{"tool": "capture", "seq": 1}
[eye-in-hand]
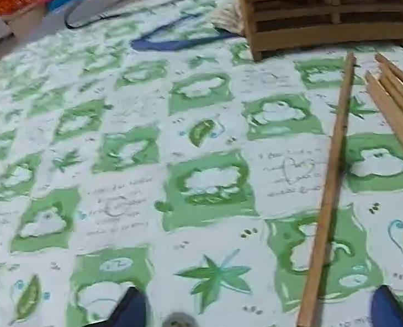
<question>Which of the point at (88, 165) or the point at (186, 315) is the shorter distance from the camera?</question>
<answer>the point at (186, 315)</answer>
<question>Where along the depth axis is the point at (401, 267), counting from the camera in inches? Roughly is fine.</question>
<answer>5 inches</answer>
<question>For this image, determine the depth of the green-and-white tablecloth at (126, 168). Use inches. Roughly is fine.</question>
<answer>8 inches</answer>
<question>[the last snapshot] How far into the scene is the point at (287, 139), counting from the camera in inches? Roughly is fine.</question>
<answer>7 inches</answer>
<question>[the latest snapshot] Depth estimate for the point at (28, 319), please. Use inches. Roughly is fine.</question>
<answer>5 inches</answer>
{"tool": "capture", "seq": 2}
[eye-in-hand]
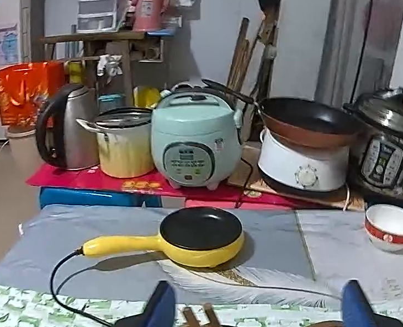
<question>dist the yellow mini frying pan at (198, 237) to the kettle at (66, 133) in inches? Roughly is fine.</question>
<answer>20 inches</answer>
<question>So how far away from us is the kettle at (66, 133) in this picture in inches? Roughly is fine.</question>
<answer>34 inches</answer>
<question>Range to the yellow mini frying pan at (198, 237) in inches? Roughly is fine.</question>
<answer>23 inches</answer>
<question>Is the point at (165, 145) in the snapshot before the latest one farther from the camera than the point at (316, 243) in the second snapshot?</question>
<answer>no</answer>
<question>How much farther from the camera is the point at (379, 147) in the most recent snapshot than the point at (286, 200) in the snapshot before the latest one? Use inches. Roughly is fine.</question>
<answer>23 inches</answer>
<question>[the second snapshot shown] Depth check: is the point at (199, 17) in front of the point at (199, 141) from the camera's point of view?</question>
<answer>no</answer>
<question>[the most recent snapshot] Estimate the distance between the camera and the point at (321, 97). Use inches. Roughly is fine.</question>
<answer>86 inches</answer>
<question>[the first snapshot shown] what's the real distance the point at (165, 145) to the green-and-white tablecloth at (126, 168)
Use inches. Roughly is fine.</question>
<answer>1 inch</answer>
